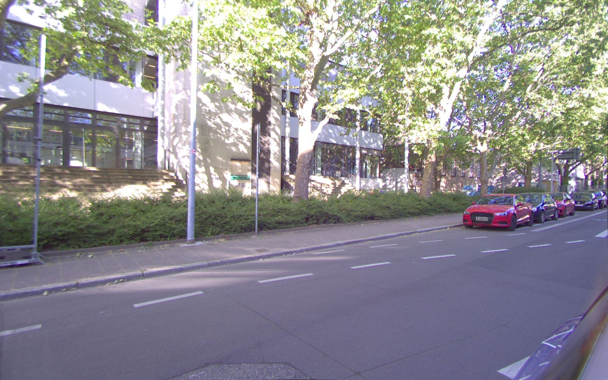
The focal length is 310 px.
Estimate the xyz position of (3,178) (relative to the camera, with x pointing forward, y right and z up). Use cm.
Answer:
(1135, -1069, 27)

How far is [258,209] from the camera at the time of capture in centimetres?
937

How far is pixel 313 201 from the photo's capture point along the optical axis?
37.6 ft

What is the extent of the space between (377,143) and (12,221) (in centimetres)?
3162

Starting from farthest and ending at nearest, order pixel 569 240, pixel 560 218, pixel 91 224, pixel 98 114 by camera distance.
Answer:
pixel 98 114, pixel 560 218, pixel 569 240, pixel 91 224

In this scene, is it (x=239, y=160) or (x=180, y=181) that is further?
(x=239, y=160)

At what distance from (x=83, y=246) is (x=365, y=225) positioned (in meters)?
8.81

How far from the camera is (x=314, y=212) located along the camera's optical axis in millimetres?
10980

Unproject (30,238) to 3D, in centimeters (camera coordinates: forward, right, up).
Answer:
(618, -529, -98)

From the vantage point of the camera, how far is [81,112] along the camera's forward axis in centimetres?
2096

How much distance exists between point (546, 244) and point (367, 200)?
283 inches

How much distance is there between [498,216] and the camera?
12.0m

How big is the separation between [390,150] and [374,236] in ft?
121

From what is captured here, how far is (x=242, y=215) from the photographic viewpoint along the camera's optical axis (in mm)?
9479

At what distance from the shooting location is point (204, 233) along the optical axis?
28.0 feet

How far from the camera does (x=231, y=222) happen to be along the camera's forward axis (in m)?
9.12

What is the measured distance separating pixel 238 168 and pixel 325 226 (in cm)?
844

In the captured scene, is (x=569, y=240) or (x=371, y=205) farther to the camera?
(x=371, y=205)

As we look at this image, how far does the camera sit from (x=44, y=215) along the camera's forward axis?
6.71m

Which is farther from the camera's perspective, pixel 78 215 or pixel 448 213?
pixel 448 213

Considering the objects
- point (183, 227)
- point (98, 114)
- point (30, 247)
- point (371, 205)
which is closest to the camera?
point (30, 247)

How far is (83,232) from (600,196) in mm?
37244

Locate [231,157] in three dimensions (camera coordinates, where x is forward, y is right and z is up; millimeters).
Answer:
(17717, -3855, 1583)
